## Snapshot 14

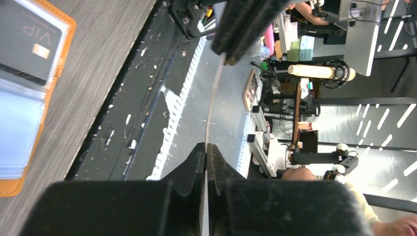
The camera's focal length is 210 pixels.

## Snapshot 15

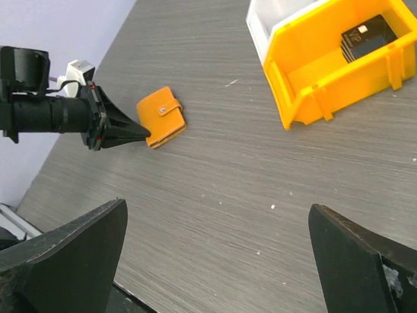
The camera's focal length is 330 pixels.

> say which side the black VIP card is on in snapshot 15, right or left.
right
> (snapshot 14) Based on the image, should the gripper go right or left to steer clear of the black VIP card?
right
